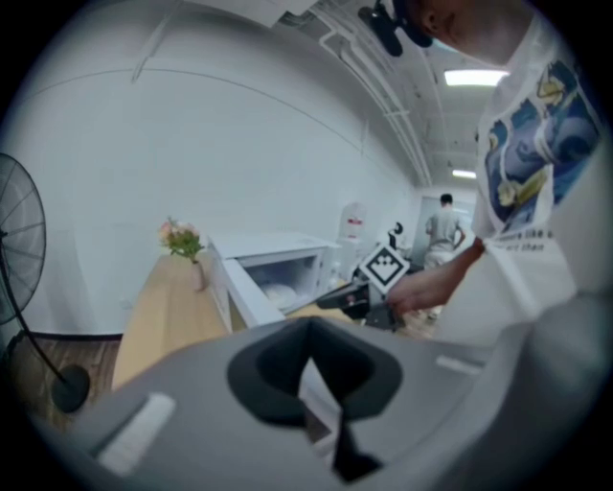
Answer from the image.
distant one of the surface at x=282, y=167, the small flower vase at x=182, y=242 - The surface at x=282, y=167
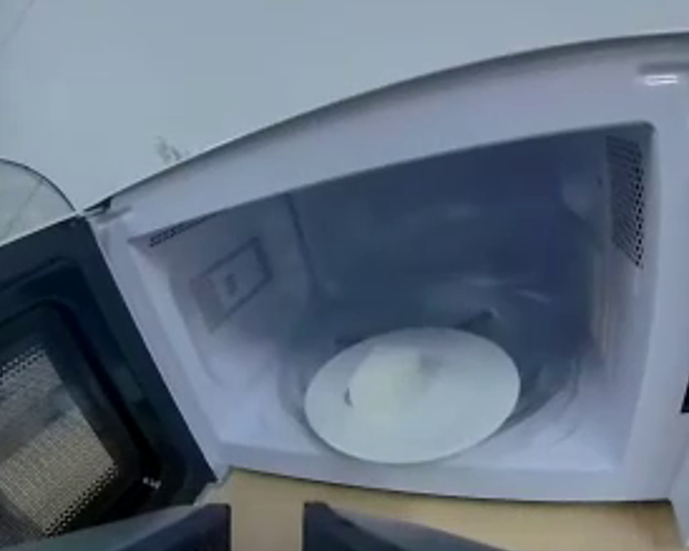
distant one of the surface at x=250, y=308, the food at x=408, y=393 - The surface at x=250, y=308
